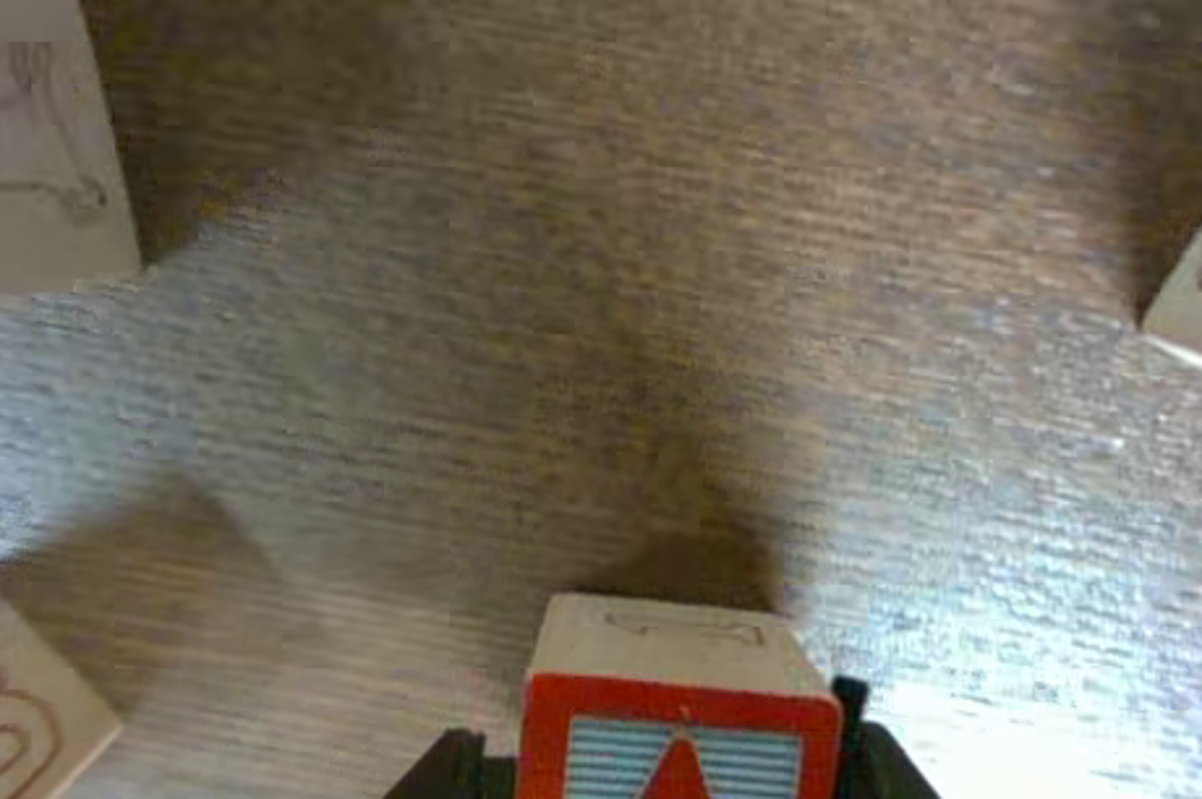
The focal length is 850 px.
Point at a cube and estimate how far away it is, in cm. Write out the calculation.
Position in the image: (683, 714)
Edges: (521, 764), (833, 795)
Apparent size = √((833 - 521)² + (795 - 764)²) = 314 px
Physical size ≈ 3.0 cm
Depth = focal length · physical size / apparent size = 850 · 3.0 / 314 = 8.1 cm
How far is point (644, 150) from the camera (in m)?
0.093
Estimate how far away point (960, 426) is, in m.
0.101
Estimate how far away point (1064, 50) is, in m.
0.087
